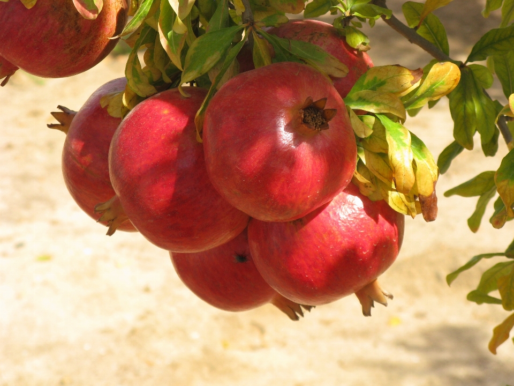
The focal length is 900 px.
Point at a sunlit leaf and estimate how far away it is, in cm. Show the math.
Location: (399, 154)
Edge pixels: (384, 115), (408, 193)
Span in the image = √((408 - 384)² + (193 - 115)²) = 82 px
Physical span ≈ 4.3 cm
Distance = focal length × physical span / span in the image = 900 × 4.3 / 82 = 47.2 cm
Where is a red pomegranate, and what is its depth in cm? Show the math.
Location: (169, 177)
Edge pixels: (142, 101), (197, 251)
Span in the image = √((197 - 142)² + (251 - 101)²) = 160 px
Physical span ≈ 8.8 cm
Distance = focal length × physical span / span in the image = 900 × 8.8 / 160 = 49.5 cm
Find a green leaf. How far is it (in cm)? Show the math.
Location: (214, 85)
Edge pixels: (196, 139), (247, 34)
Span in the image = √((247 - 196)² + (139 - 34)²) = 117 px
Physical span ≈ 6.5 cm
Distance = focal length × physical span / span in the image = 900 × 6.5 / 117 = 50.0 cm
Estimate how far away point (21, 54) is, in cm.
52.8
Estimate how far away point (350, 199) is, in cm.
52.0
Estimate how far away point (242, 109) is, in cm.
46.5
